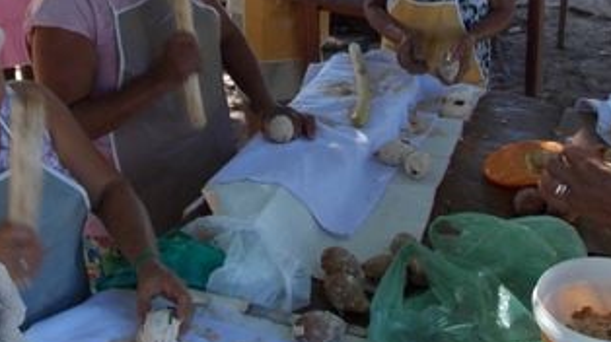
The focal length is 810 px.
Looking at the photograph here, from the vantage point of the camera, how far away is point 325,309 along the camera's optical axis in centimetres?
190

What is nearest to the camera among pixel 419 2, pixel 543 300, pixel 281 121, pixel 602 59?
pixel 543 300

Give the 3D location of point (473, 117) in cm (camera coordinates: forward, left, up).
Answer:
(277, -58, 18)

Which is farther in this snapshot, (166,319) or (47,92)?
(47,92)

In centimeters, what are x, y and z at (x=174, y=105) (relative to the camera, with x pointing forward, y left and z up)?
(260, 42, 21)

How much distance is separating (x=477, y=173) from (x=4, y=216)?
4.33ft

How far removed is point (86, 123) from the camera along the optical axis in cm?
230

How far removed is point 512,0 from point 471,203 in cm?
131

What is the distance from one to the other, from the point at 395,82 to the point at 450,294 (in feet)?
4.03

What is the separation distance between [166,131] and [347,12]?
1801mm

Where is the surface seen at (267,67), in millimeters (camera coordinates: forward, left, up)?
(4557, 213, 588)

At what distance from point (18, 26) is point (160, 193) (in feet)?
6.71

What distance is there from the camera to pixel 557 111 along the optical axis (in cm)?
283

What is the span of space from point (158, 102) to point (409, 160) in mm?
799

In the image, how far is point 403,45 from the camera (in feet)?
9.63

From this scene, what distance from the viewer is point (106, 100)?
2352 mm

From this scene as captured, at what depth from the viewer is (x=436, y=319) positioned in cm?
163

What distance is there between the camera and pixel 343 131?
2.47m

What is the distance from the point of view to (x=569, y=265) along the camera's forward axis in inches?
57.4

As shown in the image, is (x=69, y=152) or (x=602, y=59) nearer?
(x=69, y=152)

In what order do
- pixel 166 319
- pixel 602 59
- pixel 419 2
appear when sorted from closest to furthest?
pixel 166 319 < pixel 419 2 < pixel 602 59

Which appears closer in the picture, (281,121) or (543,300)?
(543,300)

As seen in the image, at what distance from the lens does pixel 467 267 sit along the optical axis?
1783 millimetres
